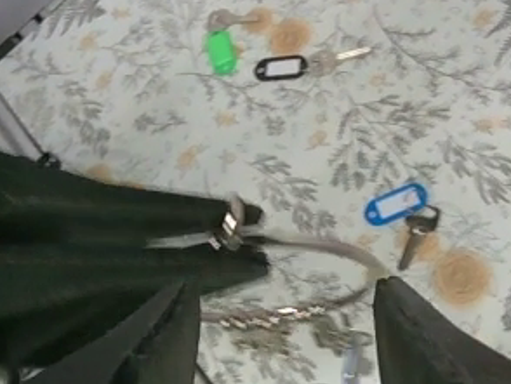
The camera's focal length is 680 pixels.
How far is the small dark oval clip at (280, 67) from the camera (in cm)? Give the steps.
Physical size ≈ 4.6 cm
Edges: (254, 71), (306, 65)
Apparent size = sqrt((306 - 254)^2 + (71 - 65)^2) = 52 px
Depth = focal length * physical size / apparent size = 680 * 4.6 / 52 = 60.2 cm
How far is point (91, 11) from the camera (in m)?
0.693
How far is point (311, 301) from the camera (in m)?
0.495
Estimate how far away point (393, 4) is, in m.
0.572
